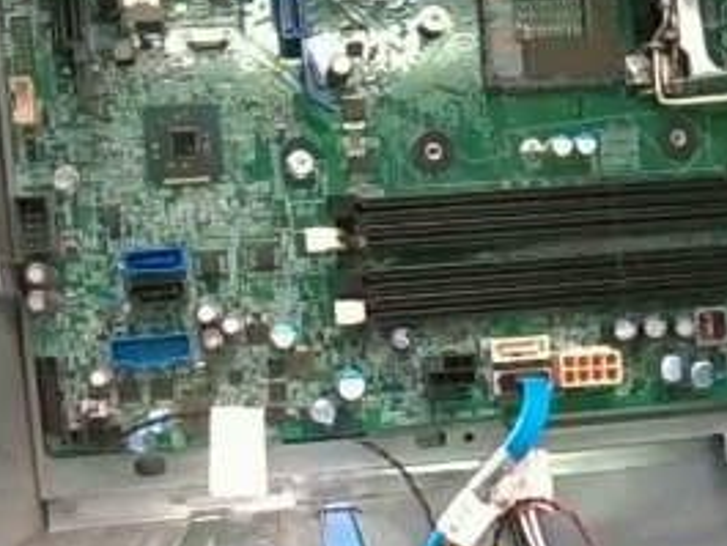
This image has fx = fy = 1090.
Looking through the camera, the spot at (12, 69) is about 0.332m away.
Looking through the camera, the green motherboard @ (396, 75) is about 0.338m away.
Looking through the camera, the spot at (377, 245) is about 0.327m away.
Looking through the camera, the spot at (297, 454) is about 0.333m away.
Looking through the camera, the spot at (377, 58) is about 0.338m away.
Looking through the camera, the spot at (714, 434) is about 0.347m away.
